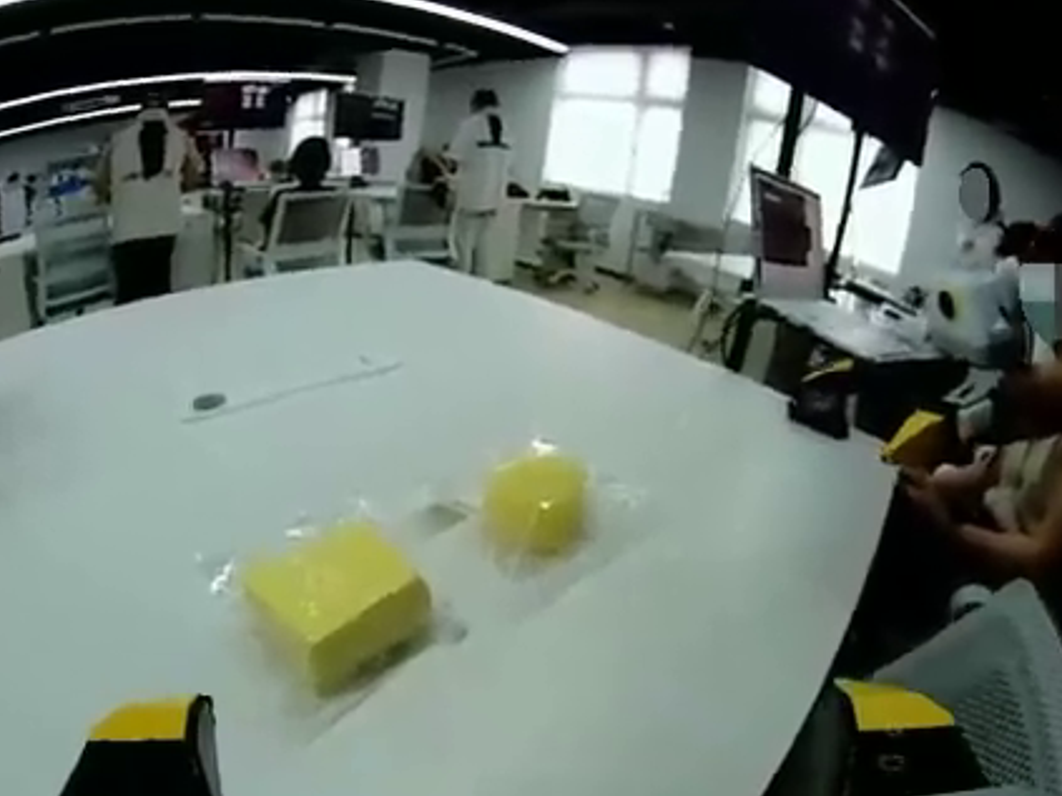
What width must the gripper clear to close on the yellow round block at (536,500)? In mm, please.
79 mm
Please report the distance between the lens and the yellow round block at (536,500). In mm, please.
372 mm
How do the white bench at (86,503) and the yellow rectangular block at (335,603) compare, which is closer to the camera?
the yellow rectangular block
